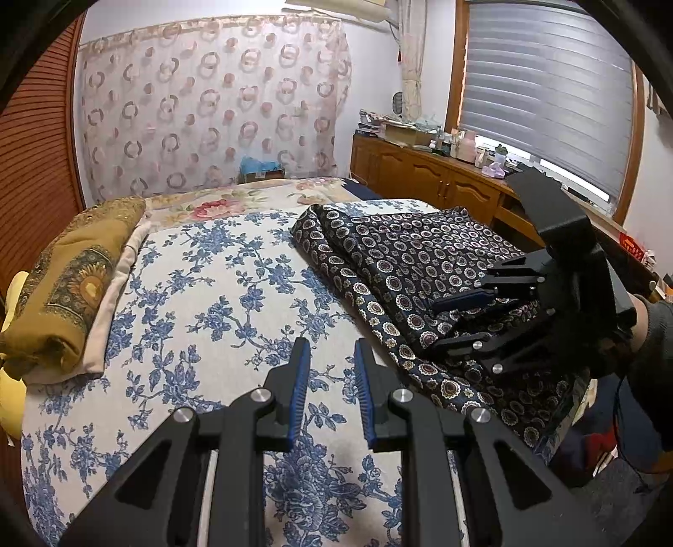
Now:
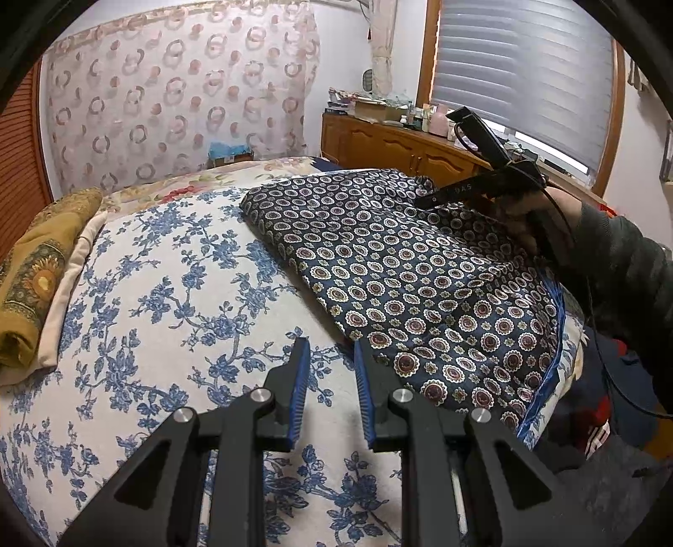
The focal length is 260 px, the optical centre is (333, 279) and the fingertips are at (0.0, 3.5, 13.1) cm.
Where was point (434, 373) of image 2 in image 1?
[471, 397]
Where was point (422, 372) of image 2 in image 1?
[461, 395]
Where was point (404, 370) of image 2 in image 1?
[448, 393]
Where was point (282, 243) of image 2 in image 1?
[338, 276]
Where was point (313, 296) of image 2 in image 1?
[369, 327]
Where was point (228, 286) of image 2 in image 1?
[288, 311]
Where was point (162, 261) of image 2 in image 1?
[216, 279]
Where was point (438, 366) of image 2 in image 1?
[473, 392]
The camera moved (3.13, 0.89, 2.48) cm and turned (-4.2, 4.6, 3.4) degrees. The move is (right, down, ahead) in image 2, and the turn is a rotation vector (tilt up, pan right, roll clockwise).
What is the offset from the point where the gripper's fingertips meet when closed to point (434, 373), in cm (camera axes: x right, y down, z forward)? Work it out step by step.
In image 1: (471, 397)
Lens distortion: too large to triangulate
Depth ≈ 15.3 cm
Right of the camera ≈ 6.6 cm
Down from the camera ≈ 6.1 cm
Offset = (right, down, depth) − fingertips = (6.6, 6.1, 15.3) − (0.0, 3.5, 13.1) = (6.6, 2.6, 2.2) cm
If I closed now, would that point be between the fingertips? no
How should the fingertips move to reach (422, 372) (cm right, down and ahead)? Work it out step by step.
In image 1: (461, 395)
Lens distortion: too large to triangulate
Depth ≈ 15.4 cm
Right of the camera ≈ 5.8 cm
Down from the camera ≈ 6.0 cm
Offset = (right, down, depth) − fingertips = (5.8, 6.0, 15.4) − (0.0, 3.5, 13.1) = (5.8, 2.5, 2.3) cm
If I closed now, would that point be between the fingertips? no
